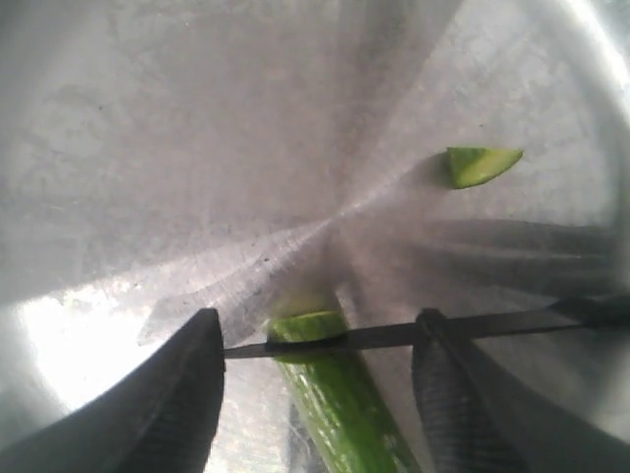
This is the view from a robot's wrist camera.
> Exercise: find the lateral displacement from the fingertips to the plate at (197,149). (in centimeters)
4.1 centimeters to the left or so.
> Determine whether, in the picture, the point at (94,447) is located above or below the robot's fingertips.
In the picture, the point at (94,447) is below the robot's fingertips.
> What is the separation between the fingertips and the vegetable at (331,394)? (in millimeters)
My estimate: 33 millimeters.
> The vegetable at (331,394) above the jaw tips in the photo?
No.
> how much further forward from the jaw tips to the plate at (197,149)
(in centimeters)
That'd be 6.0 centimeters.
